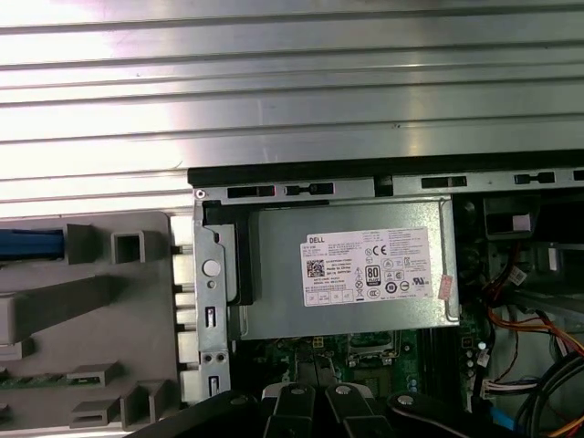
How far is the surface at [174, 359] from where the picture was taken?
36.1 cm or so.
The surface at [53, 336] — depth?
The surface at [53, 336] sits about 35.9 cm away.
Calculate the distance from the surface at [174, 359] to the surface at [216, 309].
I'd say 20.1 cm.
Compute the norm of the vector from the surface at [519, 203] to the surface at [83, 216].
Looks like 38.2 cm.
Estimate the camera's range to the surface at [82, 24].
Approximately 37.4 cm.
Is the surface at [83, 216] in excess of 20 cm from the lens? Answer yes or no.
Yes
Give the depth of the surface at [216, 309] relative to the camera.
19.8 cm from the camera.
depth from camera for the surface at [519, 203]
22.0 cm.
